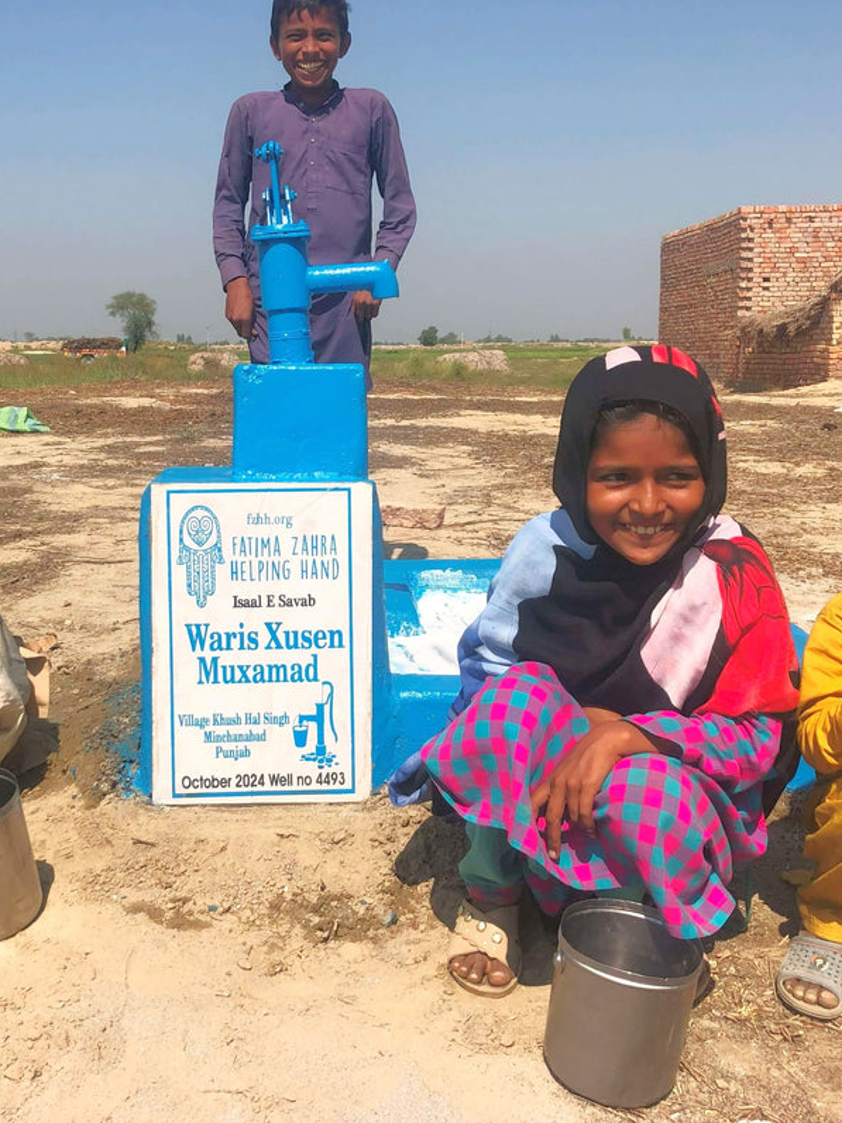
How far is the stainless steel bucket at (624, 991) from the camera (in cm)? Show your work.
Opposite edges: (624, 899), (624, 1109)
True span ≈ 35.2 cm
Span in pixels = 1109 - 899 = 210 px
Focal length ≈ 940 px
Depth = focal length * true span / span in pixels = 940 * 35.2 / 210 = 157.6 cm
